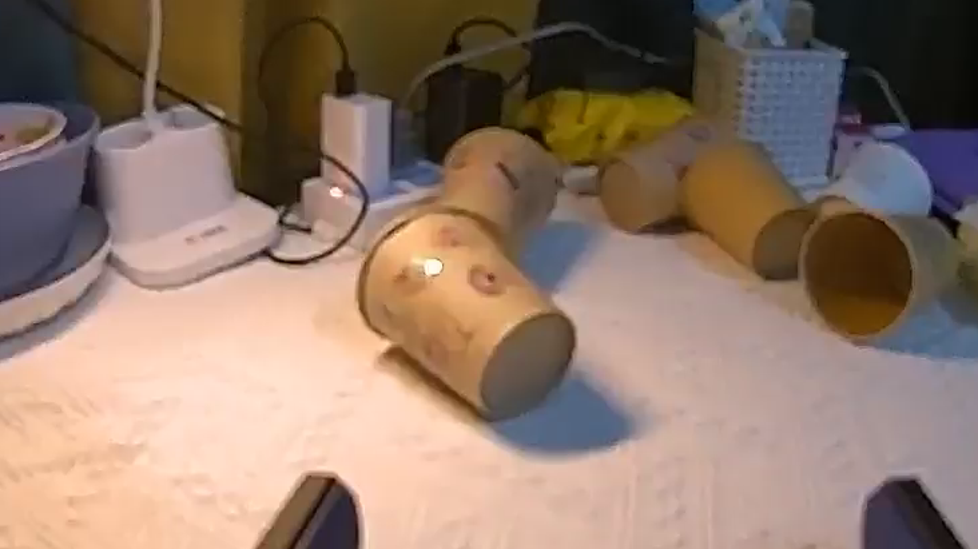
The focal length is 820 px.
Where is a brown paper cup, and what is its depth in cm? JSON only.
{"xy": [444, 289], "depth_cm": 33.5}
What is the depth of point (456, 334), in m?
0.326
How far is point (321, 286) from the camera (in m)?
0.439
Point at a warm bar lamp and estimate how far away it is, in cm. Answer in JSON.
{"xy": [177, 217], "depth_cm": 44.8}
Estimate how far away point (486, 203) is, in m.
0.435
